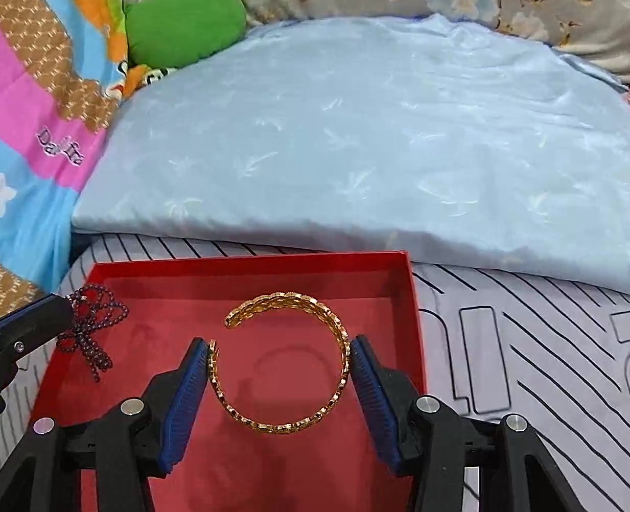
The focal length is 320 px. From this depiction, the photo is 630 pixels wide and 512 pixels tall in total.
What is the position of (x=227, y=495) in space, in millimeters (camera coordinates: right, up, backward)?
(-47, -140, -140)

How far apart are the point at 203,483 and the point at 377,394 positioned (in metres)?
0.141

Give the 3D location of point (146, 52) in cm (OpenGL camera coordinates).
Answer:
(-39.4, 51.0, -57.7)

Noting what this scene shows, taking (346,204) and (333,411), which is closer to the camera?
(333,411)

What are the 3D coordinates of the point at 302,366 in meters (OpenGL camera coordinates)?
(-0.007, -0.070, -0.193)

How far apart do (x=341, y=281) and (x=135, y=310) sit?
0.565 ft

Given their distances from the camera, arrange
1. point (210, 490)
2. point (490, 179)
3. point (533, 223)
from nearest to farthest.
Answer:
point (210, 490) < point (533, 223) < point (490, 179)

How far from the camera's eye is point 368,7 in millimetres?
666

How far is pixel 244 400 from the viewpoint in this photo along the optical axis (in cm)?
18.0

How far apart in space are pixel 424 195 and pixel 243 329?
6.66 inches

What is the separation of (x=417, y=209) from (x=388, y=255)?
0.064 m

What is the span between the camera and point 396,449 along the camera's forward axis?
0.065 m

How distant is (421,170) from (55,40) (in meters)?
0.615

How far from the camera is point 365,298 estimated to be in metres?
0.214

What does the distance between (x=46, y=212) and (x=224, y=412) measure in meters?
0.342

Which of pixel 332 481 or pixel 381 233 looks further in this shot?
pixel 381 233

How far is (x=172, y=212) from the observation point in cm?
25.7

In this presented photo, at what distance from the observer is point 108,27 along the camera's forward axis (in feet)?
1.513

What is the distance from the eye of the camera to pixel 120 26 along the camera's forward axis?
0.530 metres

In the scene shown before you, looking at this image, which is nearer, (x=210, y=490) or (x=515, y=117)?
(x=210, y=490)

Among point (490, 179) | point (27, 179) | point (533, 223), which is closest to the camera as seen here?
point (533, 223)

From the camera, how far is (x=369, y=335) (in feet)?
0.658

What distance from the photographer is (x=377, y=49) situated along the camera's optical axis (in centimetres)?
52.0
